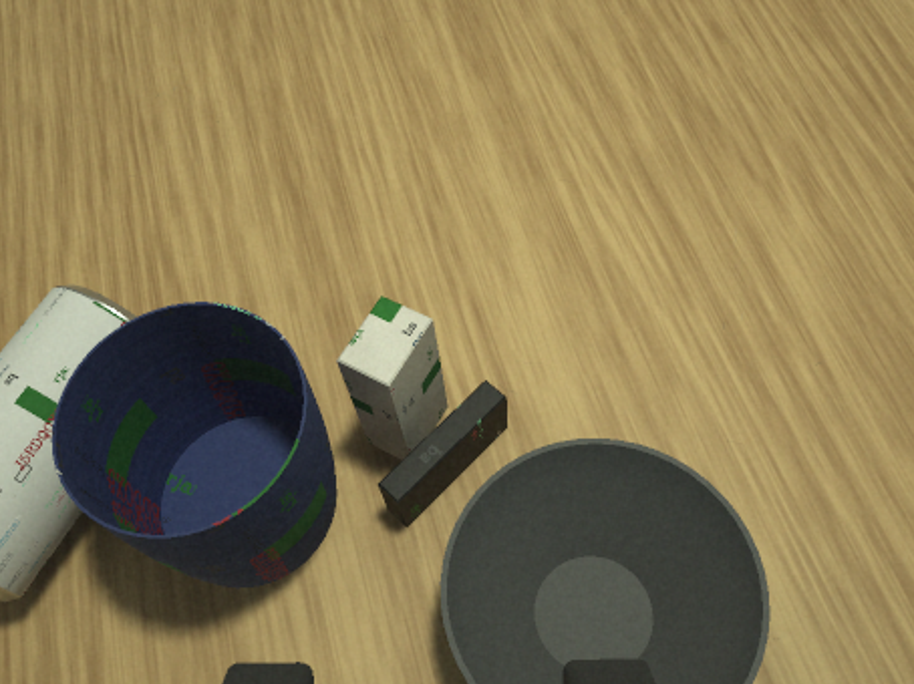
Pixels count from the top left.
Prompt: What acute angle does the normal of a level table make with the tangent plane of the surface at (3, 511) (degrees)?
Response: 43

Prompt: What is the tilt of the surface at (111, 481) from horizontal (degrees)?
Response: 87

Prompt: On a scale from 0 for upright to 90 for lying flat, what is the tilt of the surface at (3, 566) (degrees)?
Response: 19

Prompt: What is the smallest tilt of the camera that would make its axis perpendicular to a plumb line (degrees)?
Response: 61

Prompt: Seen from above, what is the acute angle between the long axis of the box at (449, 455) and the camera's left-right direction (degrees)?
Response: 46

